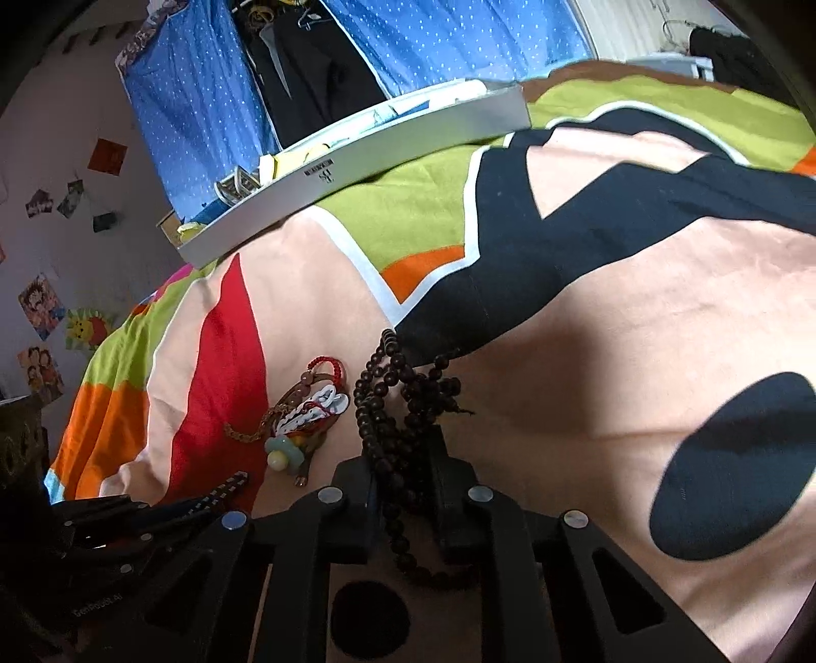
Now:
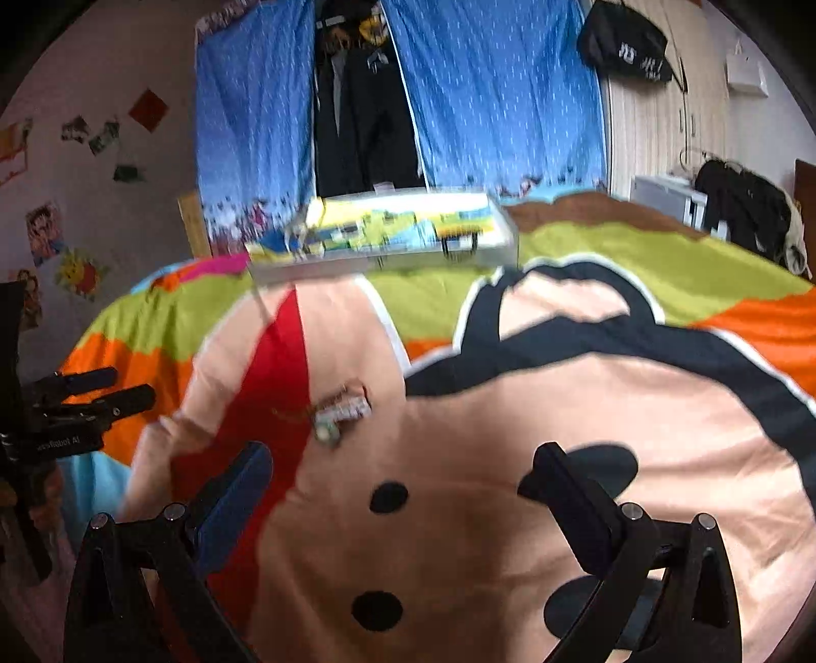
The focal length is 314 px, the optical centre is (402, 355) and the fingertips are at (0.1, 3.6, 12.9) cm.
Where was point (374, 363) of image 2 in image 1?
[346, 322]
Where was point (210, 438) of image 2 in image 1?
[164, 483]
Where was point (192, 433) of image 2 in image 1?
[150, 480]
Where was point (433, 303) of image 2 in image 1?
[417, 199]
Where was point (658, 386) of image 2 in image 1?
[806, 256]
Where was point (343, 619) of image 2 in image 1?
out of view
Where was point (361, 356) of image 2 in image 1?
[327, 318]
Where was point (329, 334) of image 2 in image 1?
[282, 301]
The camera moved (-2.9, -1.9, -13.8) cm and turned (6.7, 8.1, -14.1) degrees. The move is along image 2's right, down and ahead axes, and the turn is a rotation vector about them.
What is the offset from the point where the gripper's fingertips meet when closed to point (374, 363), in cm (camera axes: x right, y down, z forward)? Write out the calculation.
In image 1: (346, 322)
Lens distortion: small
Corrected for the turn = (346, 322) rotated by (-6.7, -8.1, 14.1) degrees = (305, 340)
Parallax in x = 305 − 374 = -69 px
Pixels from centre = 305 − 402 = -97 px
Depth = (focal length × move right − pixels from centre × move ahead) / parallax = (314 × (-2.9) − (-97) × (-13.8)) / (-69) = (-910.6 − 1338.6) / (-69) = -2249.2 / (-69) = 32.6 cm
Right of the camera = (x − centre x) × depth / focal length = (374 − 402) × 32.6 / 314 = -2.9 cm
Down from the camera = (y − centre y) × depth / focal length = (363 − 355) × 32.6 / 314 = 0.8 cm
From the fingertips = (right, down, depth) − fingertips = (-2.9, 0.8, 32.6) − (0.1, 3.6, 12.9) = (-3.0, -2.8, 19.7) cm
Would the fingertips close on that exact spot? no
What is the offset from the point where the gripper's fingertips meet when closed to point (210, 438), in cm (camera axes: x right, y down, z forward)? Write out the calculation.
In image 1: (164, 483)
Lens distortion: too large to triangulate
Estimated depth ≈ 27.5 cm
Right of the camera ≈ -20.0 cm
Down from the camera ≈ 8.7 cm
From the fingertips = (right, down, depth) − fingertips = (-20.0, 8.7, 27.5) − (0.1, 3.6, 12.9) = (-20.1, 5.1, 14.6) cm
Would the fingertips close on that exact spot? no
